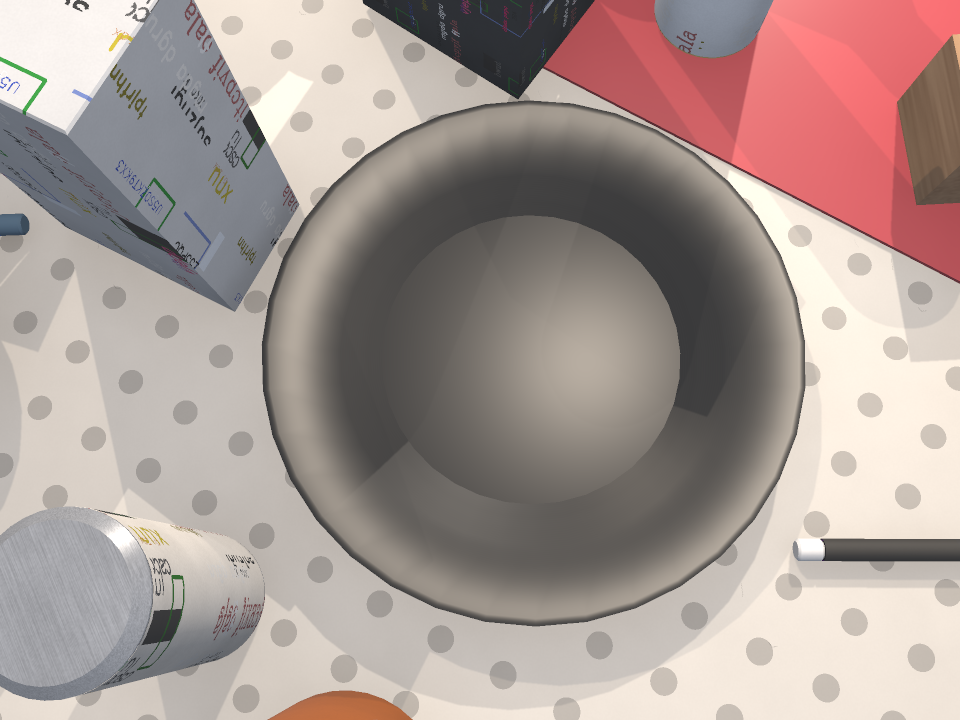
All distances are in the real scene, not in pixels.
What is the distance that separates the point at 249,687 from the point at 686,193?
285mm

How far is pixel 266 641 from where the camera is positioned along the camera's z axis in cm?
37.1

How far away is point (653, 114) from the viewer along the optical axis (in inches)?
16.79

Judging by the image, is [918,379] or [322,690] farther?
[918,379]

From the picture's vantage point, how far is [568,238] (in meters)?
0.409

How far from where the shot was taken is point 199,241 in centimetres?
34.6

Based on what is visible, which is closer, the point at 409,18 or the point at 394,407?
the point at 394,407

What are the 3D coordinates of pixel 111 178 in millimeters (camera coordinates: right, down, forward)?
(-115, -57, 276)

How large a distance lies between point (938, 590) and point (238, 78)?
39.6 centimetres

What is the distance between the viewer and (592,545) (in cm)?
36.7

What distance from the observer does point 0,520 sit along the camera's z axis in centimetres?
38.6

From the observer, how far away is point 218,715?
36.4 centimetres

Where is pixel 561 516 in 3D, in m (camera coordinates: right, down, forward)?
(0.035, 0.066, 0.375)

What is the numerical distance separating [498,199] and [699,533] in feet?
0.570

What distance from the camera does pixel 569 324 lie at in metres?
0.399

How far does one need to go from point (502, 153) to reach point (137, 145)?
0.178 m

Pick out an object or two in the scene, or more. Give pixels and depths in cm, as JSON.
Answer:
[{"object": "plate", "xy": [533, 363], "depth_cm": 39.5}]

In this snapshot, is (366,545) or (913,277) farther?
(913,277)
